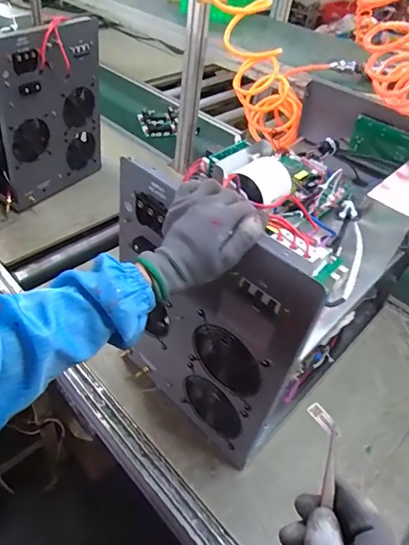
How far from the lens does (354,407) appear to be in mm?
872

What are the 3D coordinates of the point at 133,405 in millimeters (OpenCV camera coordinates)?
(-132, 243, 812)

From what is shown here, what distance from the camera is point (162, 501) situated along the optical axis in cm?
70.8

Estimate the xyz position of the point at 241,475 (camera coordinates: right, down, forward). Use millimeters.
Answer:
(57, 326, 739)

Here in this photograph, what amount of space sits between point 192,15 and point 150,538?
59.12 inches

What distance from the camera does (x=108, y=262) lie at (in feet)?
1.43

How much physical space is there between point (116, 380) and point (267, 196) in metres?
0.46

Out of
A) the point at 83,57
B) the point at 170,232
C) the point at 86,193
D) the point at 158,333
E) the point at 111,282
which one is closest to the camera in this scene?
the point at 111,282

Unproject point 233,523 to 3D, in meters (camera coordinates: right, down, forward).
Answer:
(0.041, 0.369, 0.679)

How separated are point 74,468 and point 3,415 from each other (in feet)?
3.95

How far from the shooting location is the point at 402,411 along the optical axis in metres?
0.88

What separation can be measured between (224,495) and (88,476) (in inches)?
35.24

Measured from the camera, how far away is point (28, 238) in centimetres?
109.4

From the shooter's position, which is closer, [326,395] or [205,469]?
[205,469]

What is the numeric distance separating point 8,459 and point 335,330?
35.68 inches

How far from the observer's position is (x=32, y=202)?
45.69 inches

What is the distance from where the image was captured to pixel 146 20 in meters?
1.38

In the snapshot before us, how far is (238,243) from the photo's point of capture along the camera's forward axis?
45.8 centimetres

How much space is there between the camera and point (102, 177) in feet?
4.44

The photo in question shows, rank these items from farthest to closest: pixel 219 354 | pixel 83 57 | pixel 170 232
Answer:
pixel 83 57
pixel 219 354
pixel 170 232

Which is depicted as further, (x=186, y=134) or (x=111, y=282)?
(x=186, y=134)

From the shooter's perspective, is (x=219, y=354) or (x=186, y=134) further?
(x=186, y=134)

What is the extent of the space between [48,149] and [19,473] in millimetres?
893
